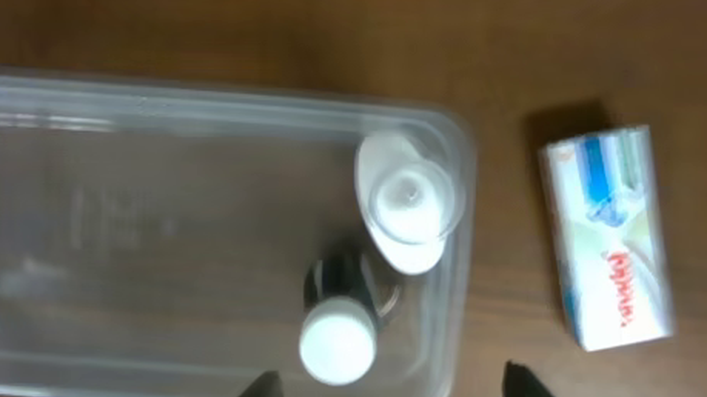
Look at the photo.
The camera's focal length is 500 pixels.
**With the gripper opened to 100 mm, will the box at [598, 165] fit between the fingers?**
Yes.

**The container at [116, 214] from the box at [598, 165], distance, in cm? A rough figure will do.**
Roughly 29 cm in a straight line.

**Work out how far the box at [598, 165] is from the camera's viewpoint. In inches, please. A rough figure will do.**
Its depth is about 11 in.

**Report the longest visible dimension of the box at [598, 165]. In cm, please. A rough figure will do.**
Around 12 cm long.

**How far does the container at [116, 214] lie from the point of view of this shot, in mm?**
Looks like 306 mm.

